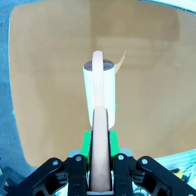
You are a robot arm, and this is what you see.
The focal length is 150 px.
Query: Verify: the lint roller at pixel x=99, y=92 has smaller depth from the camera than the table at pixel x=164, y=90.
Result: Yes.
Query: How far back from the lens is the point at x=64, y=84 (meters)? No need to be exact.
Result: 0.45
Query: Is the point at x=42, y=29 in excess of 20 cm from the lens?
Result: Yes.
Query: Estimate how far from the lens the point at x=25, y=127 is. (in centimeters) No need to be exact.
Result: 47
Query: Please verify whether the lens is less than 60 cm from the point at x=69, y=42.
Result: Yes.
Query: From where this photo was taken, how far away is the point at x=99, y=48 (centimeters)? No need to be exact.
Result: 44
